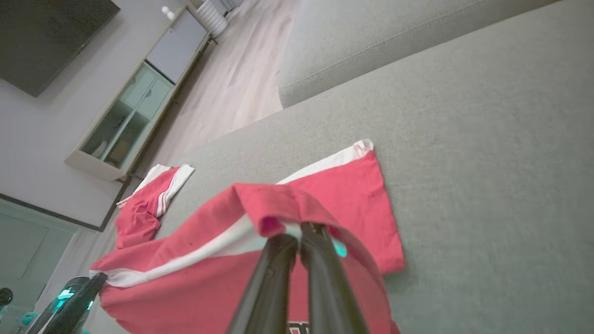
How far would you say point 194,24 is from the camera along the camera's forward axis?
2535 mm

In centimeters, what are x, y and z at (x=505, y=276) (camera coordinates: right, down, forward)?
(14.9, 6.6, 15.8)

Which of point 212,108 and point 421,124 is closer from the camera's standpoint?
point 421,124

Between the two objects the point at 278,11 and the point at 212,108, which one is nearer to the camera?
the point at 212,108

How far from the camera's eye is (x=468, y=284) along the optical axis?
167 mm

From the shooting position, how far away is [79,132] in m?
1.89

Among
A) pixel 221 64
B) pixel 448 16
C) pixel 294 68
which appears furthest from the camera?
pixel 221 64

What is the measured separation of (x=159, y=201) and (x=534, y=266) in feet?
1.96

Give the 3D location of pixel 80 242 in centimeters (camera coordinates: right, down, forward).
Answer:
(-221.9, 59.0, 226.0)

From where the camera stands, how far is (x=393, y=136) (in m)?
0.26

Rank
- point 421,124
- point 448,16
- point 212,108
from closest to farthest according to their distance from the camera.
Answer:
point 421,124 < point 448,16 < point 212,108

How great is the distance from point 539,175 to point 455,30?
0.34 meters

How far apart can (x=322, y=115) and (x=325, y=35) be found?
29.2 centimetres

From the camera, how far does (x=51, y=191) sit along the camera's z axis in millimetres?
1720

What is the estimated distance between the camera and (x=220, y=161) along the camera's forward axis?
0.48m

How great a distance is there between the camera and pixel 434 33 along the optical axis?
1.295ft

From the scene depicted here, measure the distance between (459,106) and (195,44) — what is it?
3.02m

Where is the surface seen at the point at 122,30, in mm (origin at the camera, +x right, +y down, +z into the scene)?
(-1783, -1582, 2233)

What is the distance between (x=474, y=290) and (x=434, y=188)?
8.8 cm

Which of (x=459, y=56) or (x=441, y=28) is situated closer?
(x=459, y=56)

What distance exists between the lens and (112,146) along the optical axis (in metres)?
1.88

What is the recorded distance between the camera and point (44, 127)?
1.71 meters

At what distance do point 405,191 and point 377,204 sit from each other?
3.0cm
